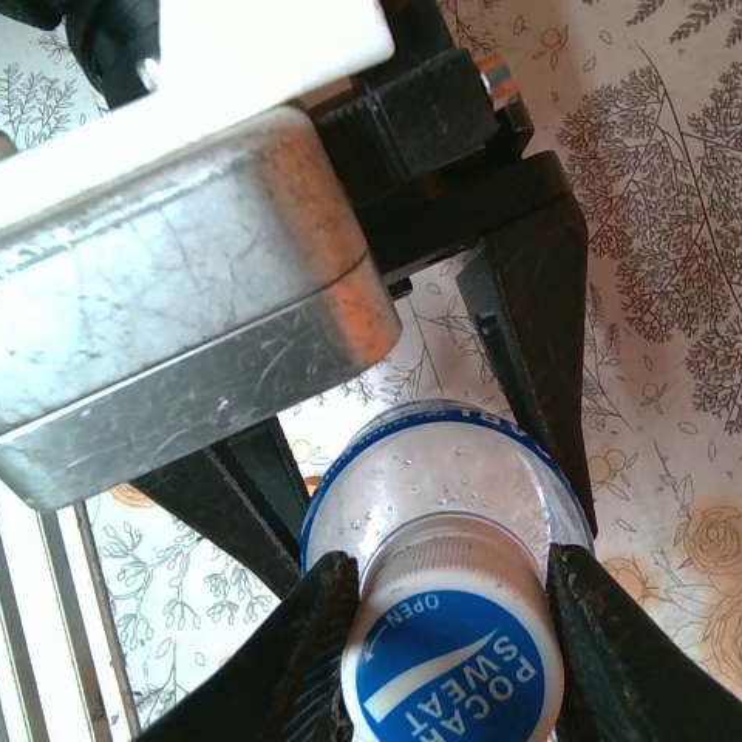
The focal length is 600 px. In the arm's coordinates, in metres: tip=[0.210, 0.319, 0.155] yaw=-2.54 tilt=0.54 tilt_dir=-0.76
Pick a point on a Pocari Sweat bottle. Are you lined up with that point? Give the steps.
Pocari Sweat bottle: pixel (447, 503)
Spot straight below the gripper: (450, 578)
Offset right in the picture ≈ -0.001 m
Offset up in the picture ≈ 0.011 m
Picture right, in the arm's axes = (cos(yaw), sin(yaw)) = (cos(-2.54), sin(-2.54)) = (-0.824, -0.566)
Picture up, in the arm's axes = (-sin(yaw), cos(yaw)) = (0.566, -0.824)
Move = offset right × picture right + offset up × picture up = -0.001 × (-0.824, -0.566) + 0.011 × (0.566, -0.824) = (0.007, -0.008) m
New position = tip + move = (0.210, 0.319) + (0.007, -0.008) = (0.217, 0.311) m
Distance to move = √(0.007² + (-0.008)²) = 0.011 m
Lined up (within 0.02 m)? 0.011 < 0.02, so yes
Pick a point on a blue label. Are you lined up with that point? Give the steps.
Blue label: pixel (447, 665)
Spot straight below the gripper: (450, 578)
Offset right in the picture ≈ 0.002 m
Offset up in the picture ≈ -0.008 m
Picture right, in the arm's axes = (cos(yaw), sin(yaw)) = (cos(-2.54), sin(-2.54)) = (-0.824, -0.566)
Picture up, in the arm's axes = (-sin(yaw), cos(yaw)) = (0.566, -0.824)
Move = offset right × picture right + offset up × picture up = 0.002 × (-0.824, -0.566) + (-0.008) × (0.566, -0.824) = (-0.006, 0.005) m
New position = tip + move = (0.210, 0.319) + (-0.006, 0.005) = (0.204, 0.324) m
Distance to move = √((-0.006)² + 0.005²) = 0.008 m
Lined up (within 0.02 m)? 0.008 < 0.02, so yes
